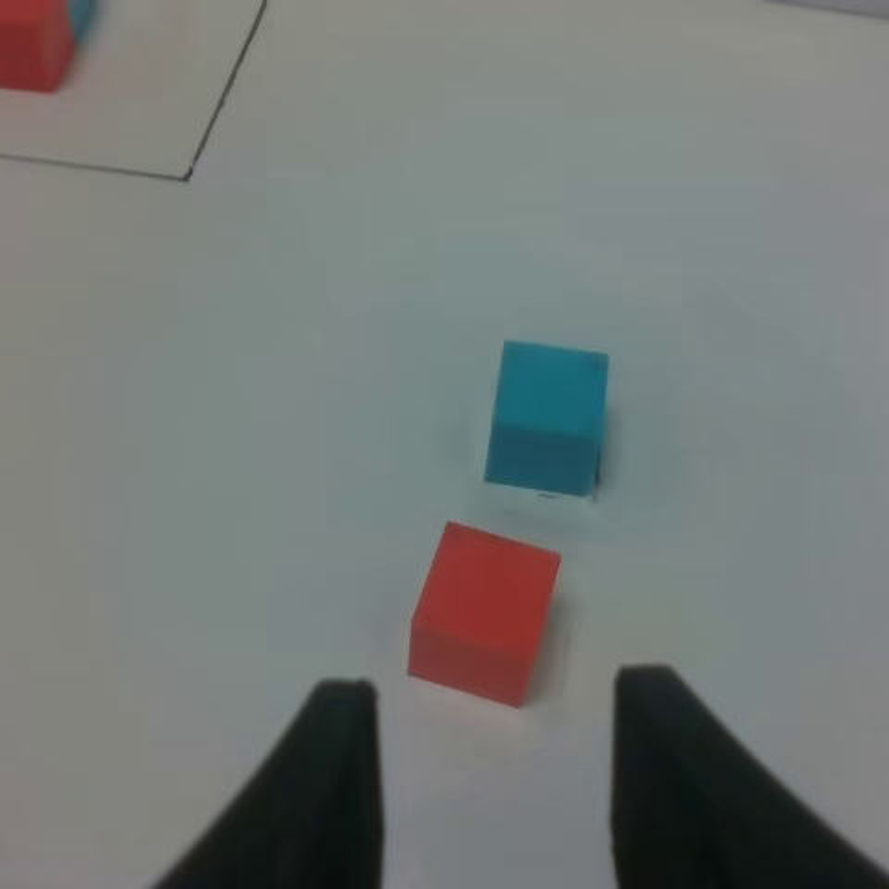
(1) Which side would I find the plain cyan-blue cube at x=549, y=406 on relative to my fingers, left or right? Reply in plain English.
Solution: With respect to the fingers, the plain cyan-blue cube at x=549, y=406 is located on the right.
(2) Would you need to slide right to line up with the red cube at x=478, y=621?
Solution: yep
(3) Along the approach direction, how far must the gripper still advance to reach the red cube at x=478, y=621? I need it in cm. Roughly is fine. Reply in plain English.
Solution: In the gripper's forward direction, the gap from the tips to the red cube at x=478, y=621 measures 21 centimeters.
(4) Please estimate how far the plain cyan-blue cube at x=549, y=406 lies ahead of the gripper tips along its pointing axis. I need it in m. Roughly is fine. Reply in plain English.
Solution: Counting only the direction the gripper points, the plain cyan-blue cube at x=549, y=406 is ahead of the jaw tips by 0.29 meters.
